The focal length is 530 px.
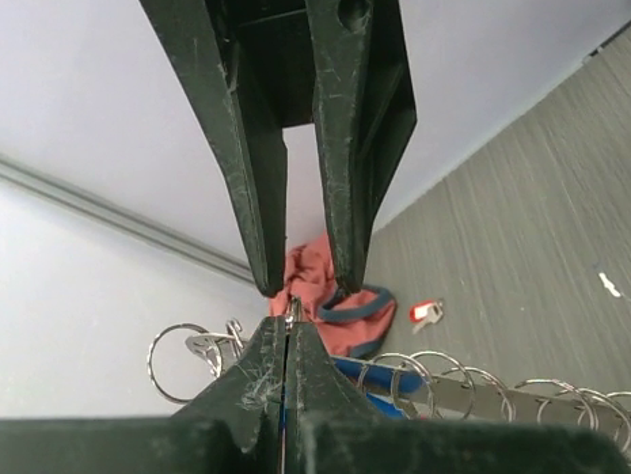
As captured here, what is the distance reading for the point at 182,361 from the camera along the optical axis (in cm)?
83.8

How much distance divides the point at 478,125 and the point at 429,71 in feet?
0.398

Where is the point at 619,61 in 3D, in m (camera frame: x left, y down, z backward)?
(-0.332, -0.191, -0.604)

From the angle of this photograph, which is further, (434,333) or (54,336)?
(54,336)

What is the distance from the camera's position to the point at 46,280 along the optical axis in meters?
0.770

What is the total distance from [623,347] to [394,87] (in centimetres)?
39.7

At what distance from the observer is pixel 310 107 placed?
0.682 ft

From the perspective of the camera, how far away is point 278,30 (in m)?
0.178

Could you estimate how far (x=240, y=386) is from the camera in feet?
0.305

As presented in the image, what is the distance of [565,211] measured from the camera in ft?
1.887

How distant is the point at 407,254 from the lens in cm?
76.7

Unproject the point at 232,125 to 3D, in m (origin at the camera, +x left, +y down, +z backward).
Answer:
(0.025, -0.033, -0.159)

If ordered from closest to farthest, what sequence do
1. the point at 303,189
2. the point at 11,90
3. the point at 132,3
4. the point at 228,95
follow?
the point at 228,95
the point at 132,3
the point at 11,90
the point at 303,189

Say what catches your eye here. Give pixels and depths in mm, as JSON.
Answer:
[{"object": "small red-headed key", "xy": [426, 313], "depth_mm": 679}]

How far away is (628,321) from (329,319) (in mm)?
391

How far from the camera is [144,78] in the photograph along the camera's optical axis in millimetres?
718

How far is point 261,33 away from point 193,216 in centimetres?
76.4

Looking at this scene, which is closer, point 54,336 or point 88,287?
point 54,336
